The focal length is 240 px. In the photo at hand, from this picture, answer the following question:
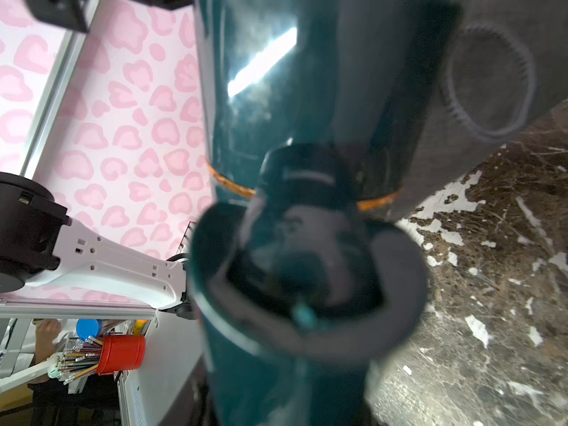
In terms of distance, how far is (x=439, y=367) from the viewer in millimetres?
267

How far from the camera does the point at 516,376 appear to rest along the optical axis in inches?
9.16

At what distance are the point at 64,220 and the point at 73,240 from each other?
0.02 metres

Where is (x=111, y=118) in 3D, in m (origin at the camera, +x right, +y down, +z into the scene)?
(-0.409, -0.210, 0.533)

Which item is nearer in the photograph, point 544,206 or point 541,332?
point 541,332

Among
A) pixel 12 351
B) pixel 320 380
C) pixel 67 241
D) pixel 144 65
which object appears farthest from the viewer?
pixel 12 351

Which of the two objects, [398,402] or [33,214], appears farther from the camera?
[398,402]

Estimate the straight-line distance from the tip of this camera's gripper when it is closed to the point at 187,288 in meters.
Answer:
0.36

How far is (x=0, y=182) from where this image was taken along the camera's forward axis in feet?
0.67

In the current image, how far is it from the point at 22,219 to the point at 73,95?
0.42m

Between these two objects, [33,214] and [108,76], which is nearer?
[33,214]

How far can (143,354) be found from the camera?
69.6cm

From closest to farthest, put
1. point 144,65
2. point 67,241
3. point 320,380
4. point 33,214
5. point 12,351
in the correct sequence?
1. point 320,380
2. point 33,214
3. point 67,241
4. point 144,65
5. point 12,351

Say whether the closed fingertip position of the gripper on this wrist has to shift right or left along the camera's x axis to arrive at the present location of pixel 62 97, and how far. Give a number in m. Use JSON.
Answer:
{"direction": "left", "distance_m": 0.439}

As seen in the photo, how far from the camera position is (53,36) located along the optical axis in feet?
1.42

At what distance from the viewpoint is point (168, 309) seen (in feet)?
1.25

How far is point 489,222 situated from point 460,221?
0.079 ft

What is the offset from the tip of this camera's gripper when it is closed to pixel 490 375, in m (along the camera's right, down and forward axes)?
(0.202, 0.093, 0.148)

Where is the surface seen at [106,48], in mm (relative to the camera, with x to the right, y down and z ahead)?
(-388, -335, 490)

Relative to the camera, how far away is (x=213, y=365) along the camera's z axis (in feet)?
0.18

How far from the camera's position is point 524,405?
22.5 centimetres

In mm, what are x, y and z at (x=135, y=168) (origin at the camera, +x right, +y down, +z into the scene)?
(-392, -109, 597)

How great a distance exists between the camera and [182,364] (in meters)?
0.55

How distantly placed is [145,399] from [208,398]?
2.605ft

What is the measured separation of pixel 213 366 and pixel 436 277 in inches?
11.91

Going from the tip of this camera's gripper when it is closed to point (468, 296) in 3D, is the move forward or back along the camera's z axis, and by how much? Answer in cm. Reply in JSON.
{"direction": "forward", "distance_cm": 17.4}

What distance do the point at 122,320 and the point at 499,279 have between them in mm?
863
